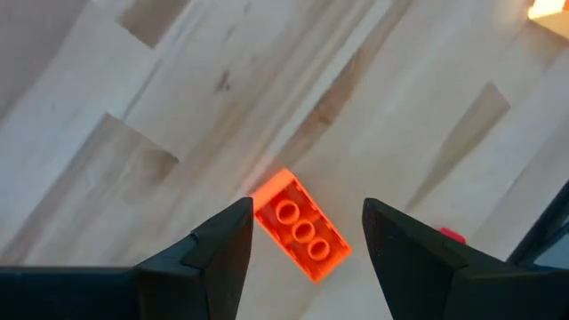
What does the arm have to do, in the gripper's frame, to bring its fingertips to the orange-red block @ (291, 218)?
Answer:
left 0.7 centimeters, down 3.1 centimeters, forward 4.8 centimeters
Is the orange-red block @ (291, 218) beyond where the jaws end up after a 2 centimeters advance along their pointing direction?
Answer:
yes
